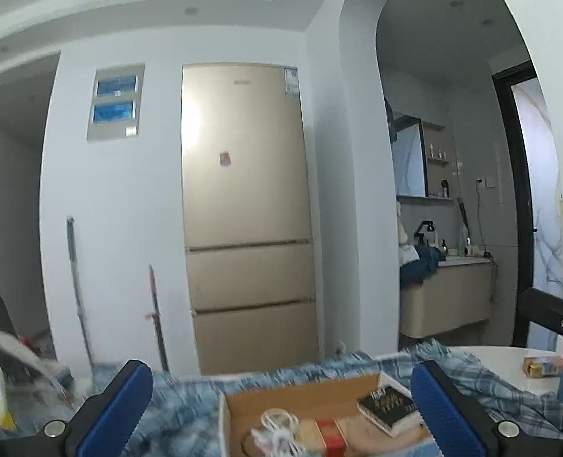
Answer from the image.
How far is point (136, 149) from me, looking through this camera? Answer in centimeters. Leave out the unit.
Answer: 158.9
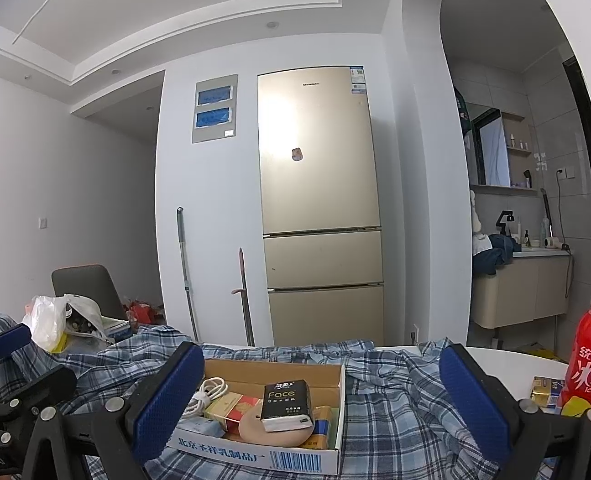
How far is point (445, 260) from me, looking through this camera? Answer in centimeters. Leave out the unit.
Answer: 122.0
